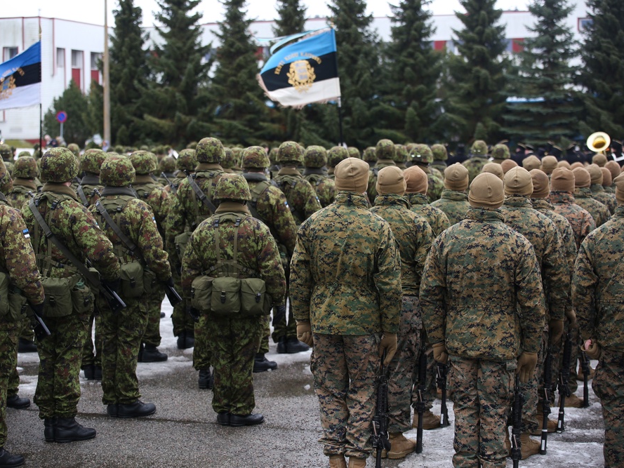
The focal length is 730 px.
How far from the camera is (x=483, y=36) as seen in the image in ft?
97.9

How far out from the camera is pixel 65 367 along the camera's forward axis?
20.3 feet

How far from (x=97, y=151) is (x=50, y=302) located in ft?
7.89

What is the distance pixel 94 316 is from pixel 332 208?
3.24m

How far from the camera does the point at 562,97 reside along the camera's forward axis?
29585mm

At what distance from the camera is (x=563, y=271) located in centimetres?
556

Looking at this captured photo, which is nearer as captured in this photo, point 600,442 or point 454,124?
point 600,442

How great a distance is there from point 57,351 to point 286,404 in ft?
7.37

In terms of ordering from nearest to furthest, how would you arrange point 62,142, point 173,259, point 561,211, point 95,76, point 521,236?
point 521,236, point 561,211, point 173,259, point 62,142, point 95,76

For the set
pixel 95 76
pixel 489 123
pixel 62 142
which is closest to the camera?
pixel 62 142

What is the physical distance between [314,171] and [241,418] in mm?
4476

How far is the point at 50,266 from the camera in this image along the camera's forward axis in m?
6.26

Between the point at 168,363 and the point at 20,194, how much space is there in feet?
9.27

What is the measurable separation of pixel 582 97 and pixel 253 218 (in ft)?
85.2

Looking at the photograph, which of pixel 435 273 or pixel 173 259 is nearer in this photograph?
pixel 435 273

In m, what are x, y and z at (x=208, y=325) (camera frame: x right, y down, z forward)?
(-0.93, 0.83, 6.53)

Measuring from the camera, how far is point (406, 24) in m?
29.8

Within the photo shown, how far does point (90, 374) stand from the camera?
8.10 metres

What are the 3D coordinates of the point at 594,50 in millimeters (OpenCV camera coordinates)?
(11212, -7263, 29153)

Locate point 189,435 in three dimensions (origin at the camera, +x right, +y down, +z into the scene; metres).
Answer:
(-1.07, 1.76, 6.36)

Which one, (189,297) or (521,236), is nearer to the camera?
(521,236)

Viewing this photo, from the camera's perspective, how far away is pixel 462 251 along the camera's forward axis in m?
5.04

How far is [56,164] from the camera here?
623 cm
